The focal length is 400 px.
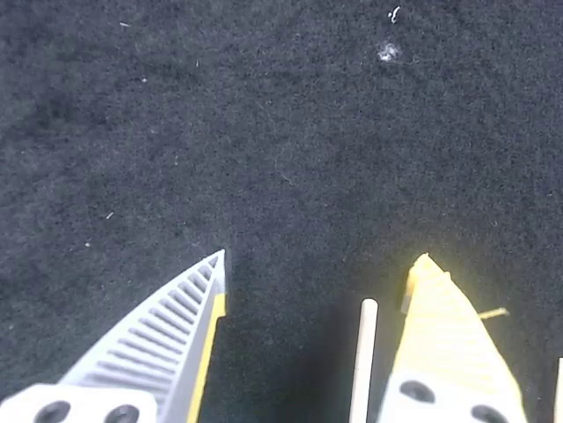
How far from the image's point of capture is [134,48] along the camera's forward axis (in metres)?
0.14

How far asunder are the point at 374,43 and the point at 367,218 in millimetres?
73

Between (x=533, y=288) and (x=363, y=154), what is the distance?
0.341 feet

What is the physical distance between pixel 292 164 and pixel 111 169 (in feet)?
0.22

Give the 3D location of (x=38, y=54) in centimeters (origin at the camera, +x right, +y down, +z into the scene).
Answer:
(-8.1, -5.2, 13.3)

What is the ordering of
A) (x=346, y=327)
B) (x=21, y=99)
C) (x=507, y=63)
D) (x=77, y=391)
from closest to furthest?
1. (x=77, y=391)
2. (x=21, y=99)
3. (x=346, y=327)
4. (x=507, y=63)

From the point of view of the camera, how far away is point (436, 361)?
3.36 inches

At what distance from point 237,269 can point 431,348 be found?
7.7cm

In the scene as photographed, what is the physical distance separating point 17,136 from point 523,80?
21.2 cm

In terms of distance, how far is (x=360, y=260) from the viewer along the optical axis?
0.16 m

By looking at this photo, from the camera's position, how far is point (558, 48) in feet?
0.64

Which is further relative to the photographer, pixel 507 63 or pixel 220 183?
pixel 507 63

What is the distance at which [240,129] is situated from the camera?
0.495ft

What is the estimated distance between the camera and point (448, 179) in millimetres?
175

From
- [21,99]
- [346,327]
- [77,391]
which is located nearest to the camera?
[77,391]

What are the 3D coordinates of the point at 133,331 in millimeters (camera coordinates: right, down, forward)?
(-35, 28, 95)

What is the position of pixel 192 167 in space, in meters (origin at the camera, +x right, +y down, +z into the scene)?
(-0.032, -0.016, 0.145)

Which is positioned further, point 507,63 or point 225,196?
point 507,63

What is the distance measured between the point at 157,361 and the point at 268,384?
7.3 centimetres

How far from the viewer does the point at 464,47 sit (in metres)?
0.18

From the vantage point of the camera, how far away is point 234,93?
15.1cm

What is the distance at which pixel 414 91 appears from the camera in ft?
0.56

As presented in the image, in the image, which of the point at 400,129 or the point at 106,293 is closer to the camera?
the point at 106,293
